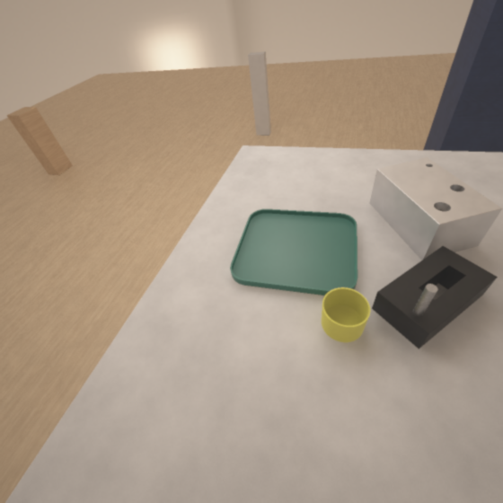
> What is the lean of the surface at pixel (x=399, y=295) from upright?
approx. 90°
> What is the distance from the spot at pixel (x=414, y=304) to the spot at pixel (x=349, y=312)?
approx. 6.6 cm
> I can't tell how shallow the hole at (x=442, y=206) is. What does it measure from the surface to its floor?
approx. 1.1 cm
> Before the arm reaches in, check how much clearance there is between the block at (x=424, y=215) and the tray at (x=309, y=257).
approx. 4.7 cm
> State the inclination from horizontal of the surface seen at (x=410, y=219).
approx. 90°
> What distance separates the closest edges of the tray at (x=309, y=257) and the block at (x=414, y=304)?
approx. 2.9 cm
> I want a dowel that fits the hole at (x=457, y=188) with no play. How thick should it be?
approx. 1.6 cm
